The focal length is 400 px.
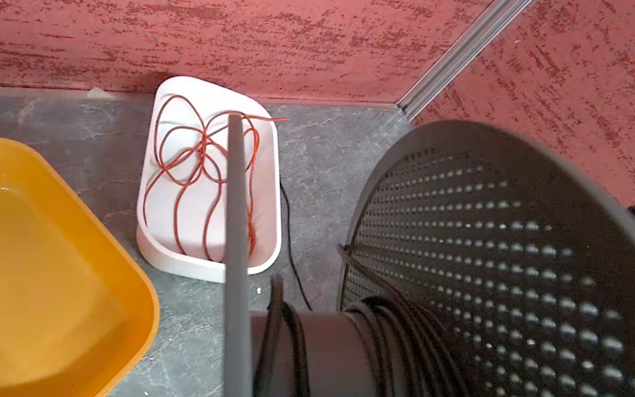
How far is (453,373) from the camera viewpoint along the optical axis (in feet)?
0.376

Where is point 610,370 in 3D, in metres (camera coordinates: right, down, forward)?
(0.047, 0.027, 0.078)

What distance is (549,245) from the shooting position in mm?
92

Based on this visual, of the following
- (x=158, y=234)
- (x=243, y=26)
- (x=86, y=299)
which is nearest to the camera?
(x=86, y=299)

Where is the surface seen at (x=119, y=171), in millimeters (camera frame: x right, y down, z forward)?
(-242, -30, 459)

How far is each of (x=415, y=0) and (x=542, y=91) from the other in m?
0.258

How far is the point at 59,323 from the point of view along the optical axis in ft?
1.129

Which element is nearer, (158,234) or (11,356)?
(11,356)

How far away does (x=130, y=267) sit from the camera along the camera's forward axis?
352mm

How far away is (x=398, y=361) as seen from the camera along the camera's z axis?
0.382 feet

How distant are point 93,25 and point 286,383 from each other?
481 mm

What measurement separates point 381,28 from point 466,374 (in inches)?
25.16

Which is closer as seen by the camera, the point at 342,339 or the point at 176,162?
the point at 342,339

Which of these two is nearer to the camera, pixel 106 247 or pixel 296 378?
pixel 296 378

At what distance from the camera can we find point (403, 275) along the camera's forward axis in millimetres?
154

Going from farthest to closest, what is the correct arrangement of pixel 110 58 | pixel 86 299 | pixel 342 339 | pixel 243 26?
1. pixel 243 26
2. pixel 110 58
3. pixel 86 299
4. pixel 342 339

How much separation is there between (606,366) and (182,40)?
539mm

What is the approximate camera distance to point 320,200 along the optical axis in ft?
2.049

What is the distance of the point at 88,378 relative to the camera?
32.8cm

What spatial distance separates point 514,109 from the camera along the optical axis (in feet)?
2.585

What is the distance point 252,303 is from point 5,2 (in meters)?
0.408

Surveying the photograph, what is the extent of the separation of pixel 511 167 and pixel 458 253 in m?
0.029

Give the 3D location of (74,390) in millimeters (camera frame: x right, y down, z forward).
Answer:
(-213, 158, 318)
